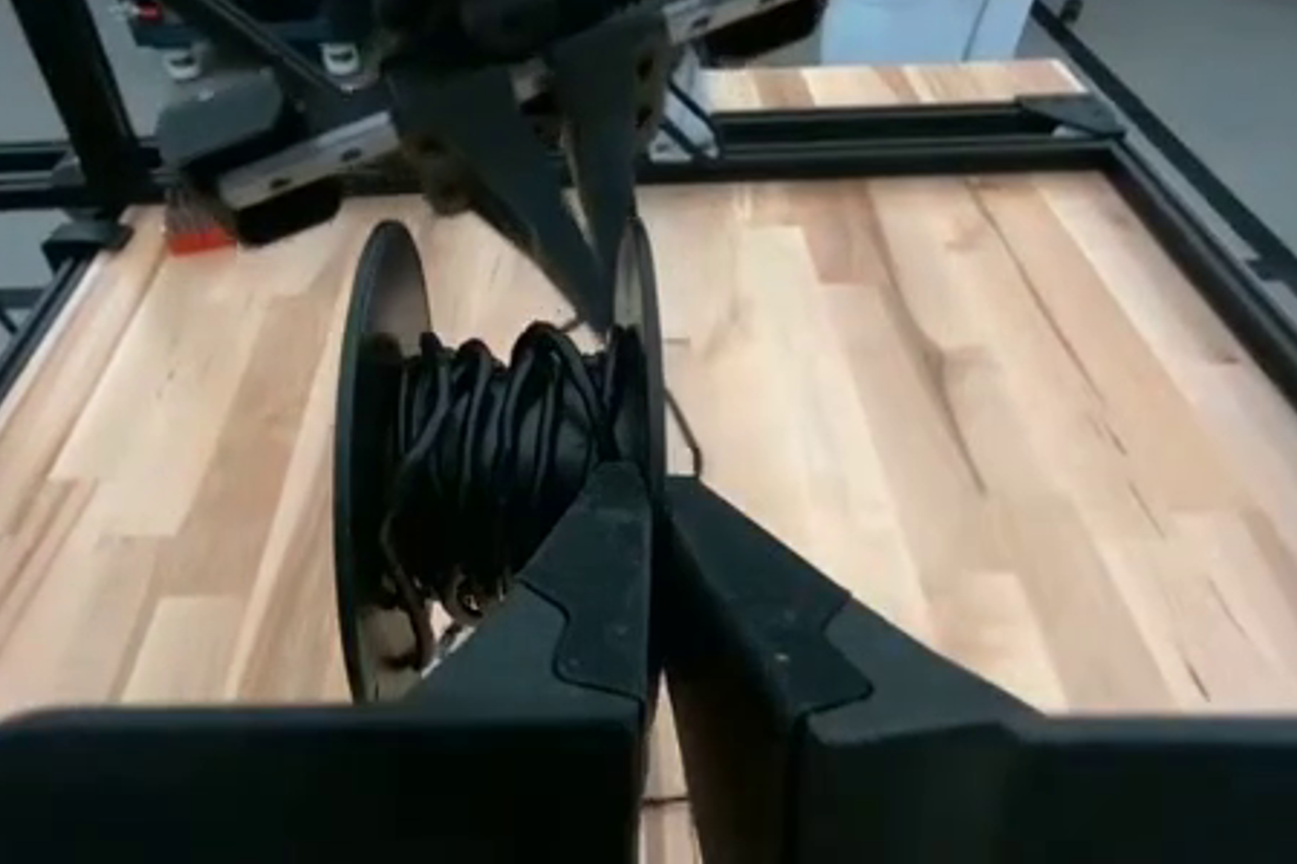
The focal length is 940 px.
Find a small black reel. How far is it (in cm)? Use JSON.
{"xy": [480, 432], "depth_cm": 12.4}
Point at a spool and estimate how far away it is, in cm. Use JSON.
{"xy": [382, 614], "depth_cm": 11.9}
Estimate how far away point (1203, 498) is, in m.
0.451
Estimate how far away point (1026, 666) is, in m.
0.392
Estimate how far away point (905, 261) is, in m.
0.603
